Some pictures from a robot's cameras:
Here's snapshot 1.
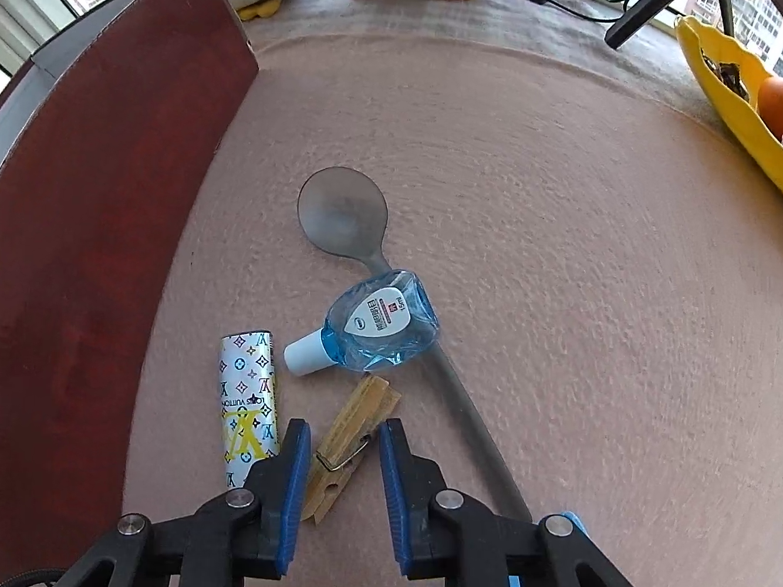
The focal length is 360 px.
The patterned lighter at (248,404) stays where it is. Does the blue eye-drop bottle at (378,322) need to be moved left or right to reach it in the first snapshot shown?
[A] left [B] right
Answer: A
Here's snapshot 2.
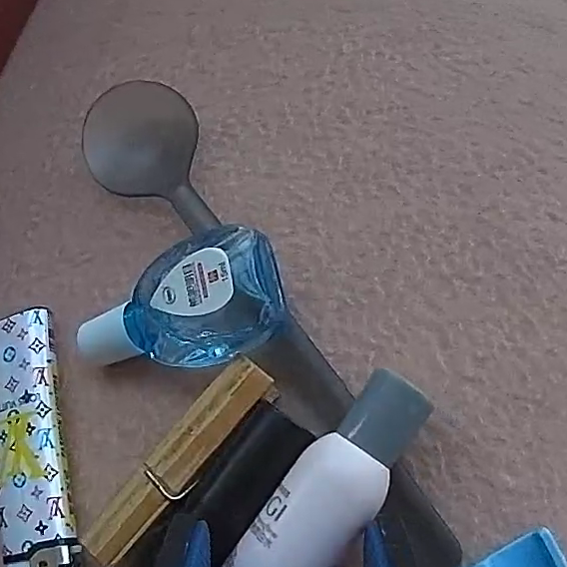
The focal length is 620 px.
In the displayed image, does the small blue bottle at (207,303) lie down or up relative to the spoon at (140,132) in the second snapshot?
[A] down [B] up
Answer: A
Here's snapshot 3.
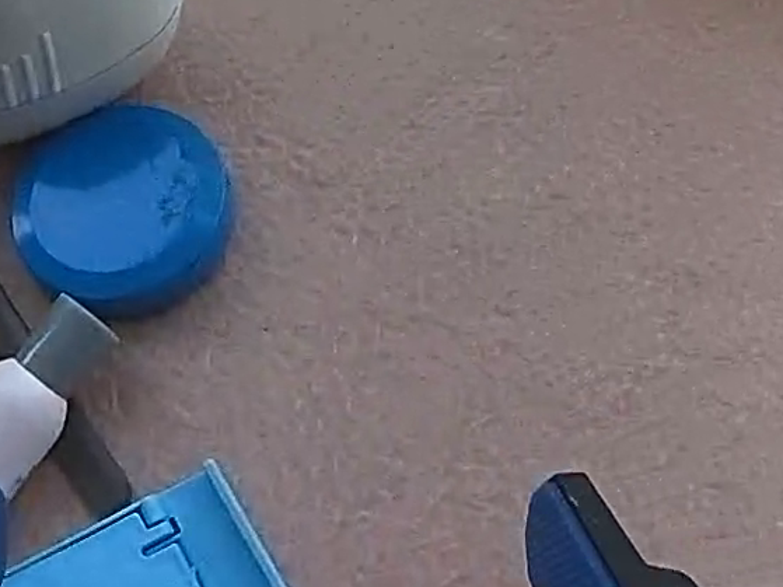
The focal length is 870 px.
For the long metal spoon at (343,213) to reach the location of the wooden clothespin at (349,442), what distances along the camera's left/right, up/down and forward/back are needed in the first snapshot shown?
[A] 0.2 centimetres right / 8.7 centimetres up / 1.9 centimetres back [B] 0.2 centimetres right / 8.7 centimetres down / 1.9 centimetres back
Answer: B
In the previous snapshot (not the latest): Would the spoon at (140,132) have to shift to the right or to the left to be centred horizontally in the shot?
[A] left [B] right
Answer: B
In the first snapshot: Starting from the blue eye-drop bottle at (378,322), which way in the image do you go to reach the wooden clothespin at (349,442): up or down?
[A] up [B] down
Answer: B
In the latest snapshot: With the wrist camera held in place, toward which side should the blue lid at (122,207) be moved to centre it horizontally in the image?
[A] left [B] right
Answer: B
